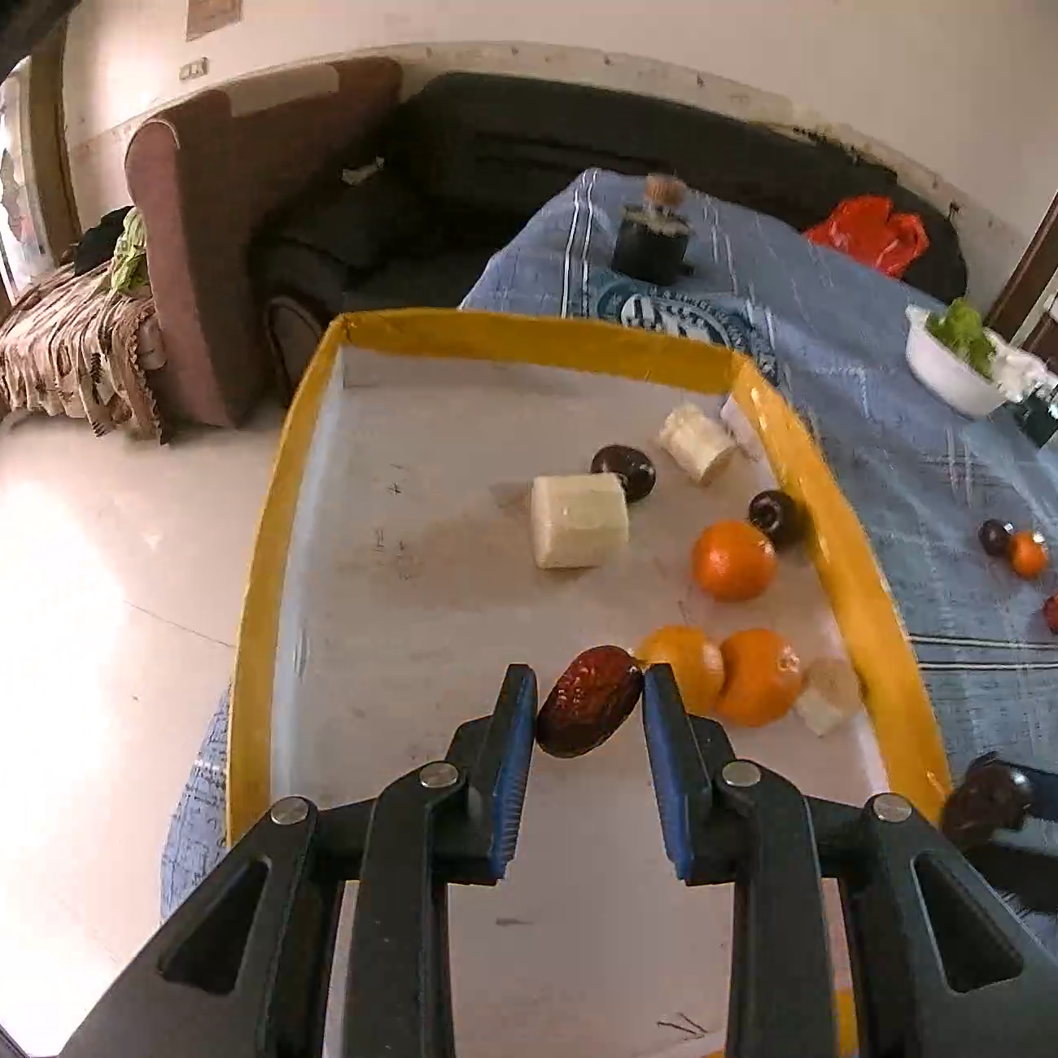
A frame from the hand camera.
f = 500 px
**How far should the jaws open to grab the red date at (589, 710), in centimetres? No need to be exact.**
2

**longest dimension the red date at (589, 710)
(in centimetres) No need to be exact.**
3

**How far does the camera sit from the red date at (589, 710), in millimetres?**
113

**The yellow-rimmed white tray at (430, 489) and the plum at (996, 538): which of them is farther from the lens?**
plum

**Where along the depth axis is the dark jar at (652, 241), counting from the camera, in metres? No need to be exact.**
0.35

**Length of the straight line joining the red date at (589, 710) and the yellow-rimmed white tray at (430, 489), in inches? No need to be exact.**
5

